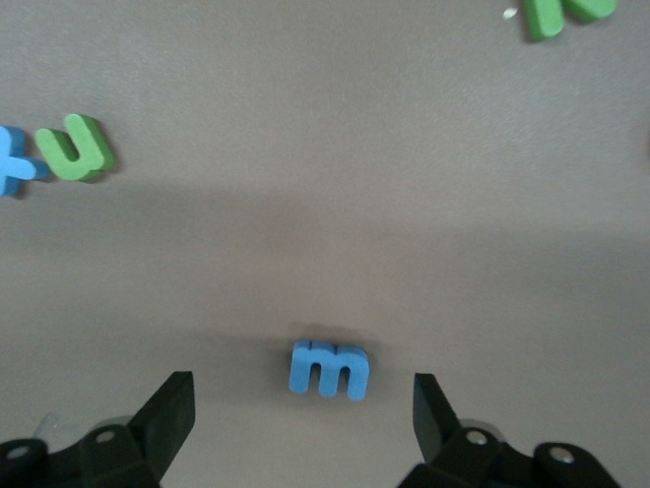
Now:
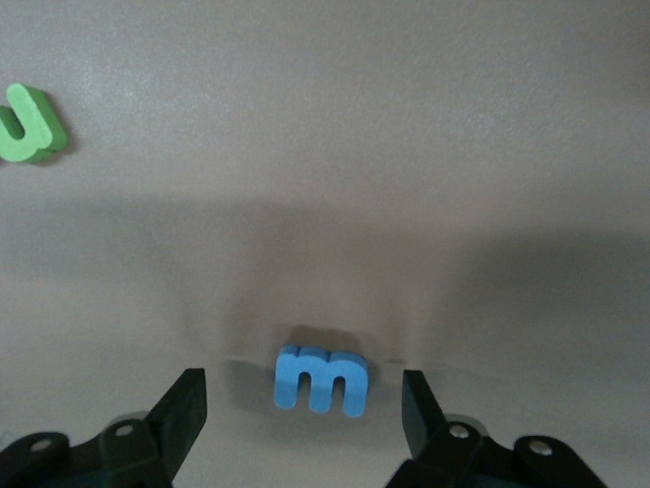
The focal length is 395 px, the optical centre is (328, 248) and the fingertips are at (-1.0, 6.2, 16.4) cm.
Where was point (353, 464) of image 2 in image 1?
[354, 439]
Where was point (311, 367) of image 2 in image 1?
[321, 359]
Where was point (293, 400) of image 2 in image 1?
[305, 386]
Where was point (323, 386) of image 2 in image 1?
[331, 374]
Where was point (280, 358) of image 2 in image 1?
[295, 351]
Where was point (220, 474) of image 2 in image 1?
[238, 446]
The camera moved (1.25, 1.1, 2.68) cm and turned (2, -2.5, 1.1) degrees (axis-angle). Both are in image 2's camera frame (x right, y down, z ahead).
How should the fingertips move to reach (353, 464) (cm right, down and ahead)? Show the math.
Same point in image 1: (354, 439)
Lens distortion: small
Without the rotation = (354, 439) rotated by (-2, 2.5, -1.1) degrees = (376, 456)
Disparity in x = 376 - 353 = 23 px
Pixels from centre = 376 - 328 = 48 px
Depth = (focal length * move right - pixels from centre * move ahead) / disparity = (395 * 1.25 - 48 * 2.68) / 23 = (493.75 - 128.64) / 23 = 365.11 / 23 = 15.9 cm
Right of the camera = (x - centre x) * depth / focal length = (353 - 328) * 15.9 / 395 = 1.0 cm
Down from the camera = (y - centre y) * depth / focal length = (464 - 248) * 15.9 / 395 = 8.7 cm
Offset = (right, down, depth) - fingertips = (1.0, 8.7, 15.9) - (-1.0, 6.2, 16.4) = (2.0, 2.5, -0.5) cm
If I closed now, would that point be between the fingertips? no
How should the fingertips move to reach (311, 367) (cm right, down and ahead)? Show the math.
Same point in image 1: (321, 359)
Lens distortion: small
Without the rotation = (321, 359) rotated by (-2, 2.5, -1.1) degrees = (341, 374)
Disparity in x = 341 - 311 = 30 px
Pixels from centre = 341 - 328 = 13 px
Depth = (focal length * move right - pixels from centre * move ahead) / disparity = (395 * 1.25 - 13 * 2.68) / 30 = (493.75 - 34.84) / 30 = 458.91 / 30 = 15.3 cm
Right of the camera = (x - centre x) * depth / focal length = (311 - 328) * 15.3 / 395 = -0.7 cm
Down from the camera = (y - centre y) * depth / focal length = (367 - 248) * 15.3 / 395 = 4.6 cm
Offset = (right, down, depth) - fingertips = (-0.7, 4.6, 15.3) - (-1.0, 6.2, 16.4) = (0.3, -1.6, -1.1) cm
If I closed now, would that point be between the fingertips? maybe
